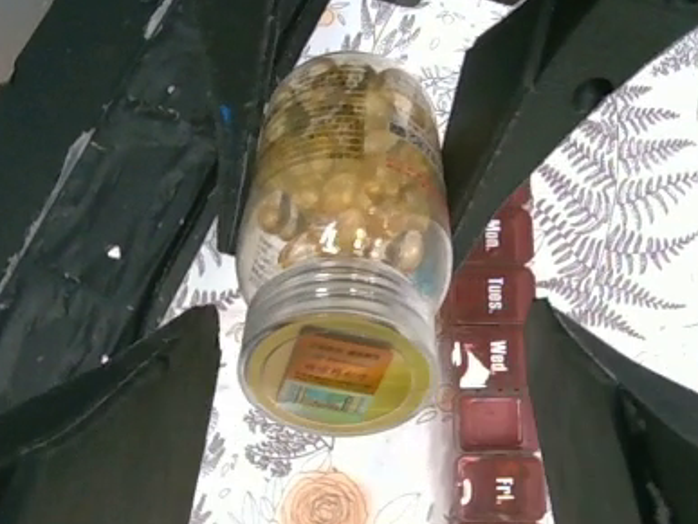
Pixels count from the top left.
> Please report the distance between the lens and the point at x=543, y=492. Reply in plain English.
Around 31.2cm.
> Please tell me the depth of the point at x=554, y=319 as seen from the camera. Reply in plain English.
The camera is 13.1cm from the point at x=554, y=319.
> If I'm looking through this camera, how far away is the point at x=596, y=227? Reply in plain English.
Depth: 35.7cm.
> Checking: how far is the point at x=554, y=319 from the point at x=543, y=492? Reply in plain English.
20.7cm
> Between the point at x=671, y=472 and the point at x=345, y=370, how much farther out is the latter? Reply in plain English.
It's 6.6cm farther away.
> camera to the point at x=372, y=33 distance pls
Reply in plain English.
Its depth is about 37.5cm.
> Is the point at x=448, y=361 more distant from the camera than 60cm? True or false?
false
